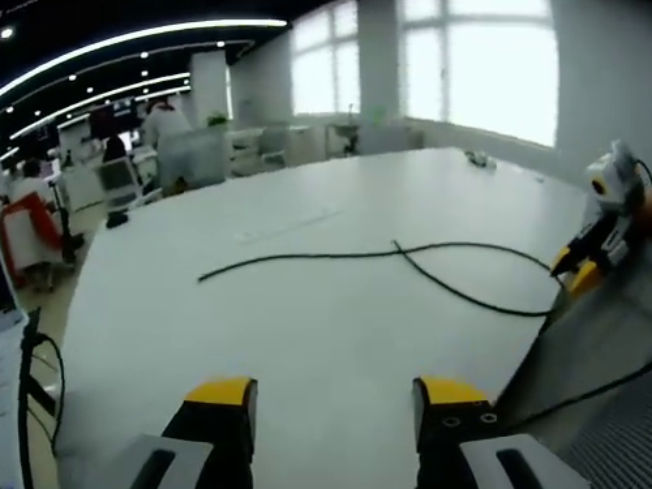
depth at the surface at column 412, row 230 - 65.9cm.
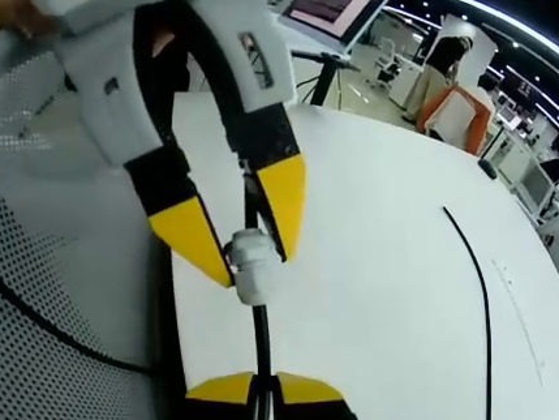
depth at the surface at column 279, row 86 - 10.1cm.
